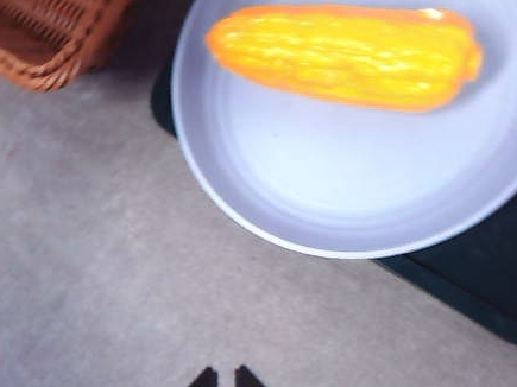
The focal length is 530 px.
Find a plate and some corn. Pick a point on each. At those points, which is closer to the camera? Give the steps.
Plate: at (326, 178), depth ≈ 29.9 cm
Corn: at (399, 59), depth ≈ 24.9 cm
Compare the depths: 24.9 < 29.9
Answer: corn
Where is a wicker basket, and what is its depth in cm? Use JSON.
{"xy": [38, 26], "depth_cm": 35.9}
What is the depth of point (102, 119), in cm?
35.0
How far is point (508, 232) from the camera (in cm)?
27.1
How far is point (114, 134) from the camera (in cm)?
34.6
